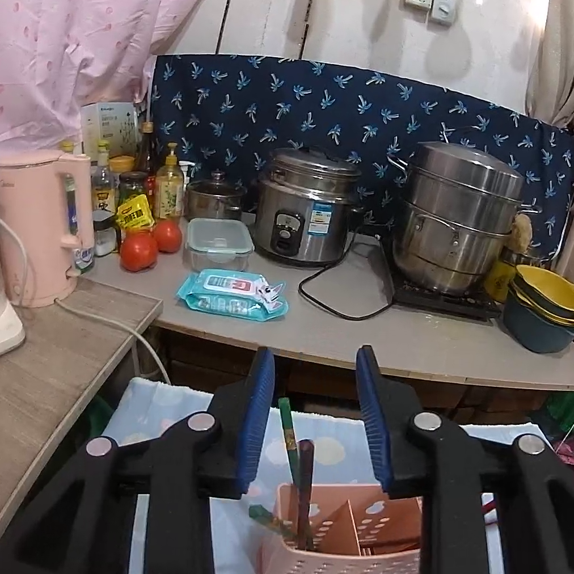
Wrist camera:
Operator: Of the pink kettle and the rice cooker, how many sit further left in the photo than the rice cooker: none or one?
A: one
B: none
Robot: A
Operator: If I put my fingers on the right side of the pink kettle, from the camera's view, are they between the pink kettle and the rice cooker?
A: no
B: yes
Robot: B
